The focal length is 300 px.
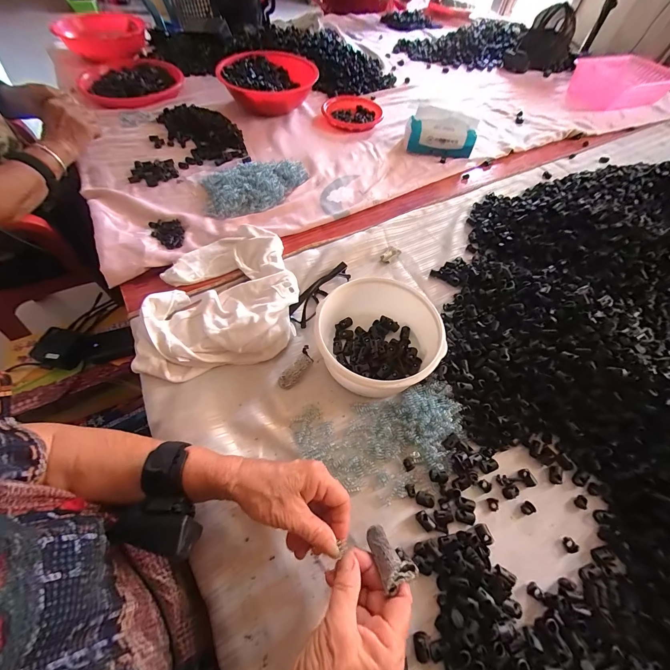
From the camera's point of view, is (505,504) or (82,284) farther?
(82,284)

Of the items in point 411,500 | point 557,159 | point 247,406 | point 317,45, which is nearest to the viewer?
point 411,500

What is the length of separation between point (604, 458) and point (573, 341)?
0.470ft

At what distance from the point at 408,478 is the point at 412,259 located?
367 mm

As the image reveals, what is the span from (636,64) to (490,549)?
153.1 centimetres

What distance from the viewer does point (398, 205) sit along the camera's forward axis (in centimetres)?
64.3

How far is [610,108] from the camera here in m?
0.957

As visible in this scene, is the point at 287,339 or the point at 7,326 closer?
the point at 287,339

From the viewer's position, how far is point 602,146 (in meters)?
0.805

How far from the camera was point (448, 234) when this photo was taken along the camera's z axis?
0.596 metres

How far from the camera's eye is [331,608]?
235mm

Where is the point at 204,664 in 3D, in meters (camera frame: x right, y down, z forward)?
(-0.123, 0.310, 0.285)

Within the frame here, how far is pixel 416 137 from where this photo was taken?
730mm

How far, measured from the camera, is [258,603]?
0.290 meters

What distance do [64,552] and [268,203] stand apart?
602 mm

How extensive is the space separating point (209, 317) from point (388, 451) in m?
0.304

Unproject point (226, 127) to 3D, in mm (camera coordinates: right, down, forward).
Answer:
(-291, -555, 812)

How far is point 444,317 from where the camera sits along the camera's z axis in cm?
48.3

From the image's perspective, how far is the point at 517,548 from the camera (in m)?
0.329

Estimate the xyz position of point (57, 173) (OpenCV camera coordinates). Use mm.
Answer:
(-479, -279, 524)

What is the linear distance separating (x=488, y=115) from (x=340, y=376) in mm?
998

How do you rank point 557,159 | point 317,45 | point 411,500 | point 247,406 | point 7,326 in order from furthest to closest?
point 317,45
point 557,159
point 7,326
point 247,406
point 411,500

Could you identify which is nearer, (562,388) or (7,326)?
(562,388)
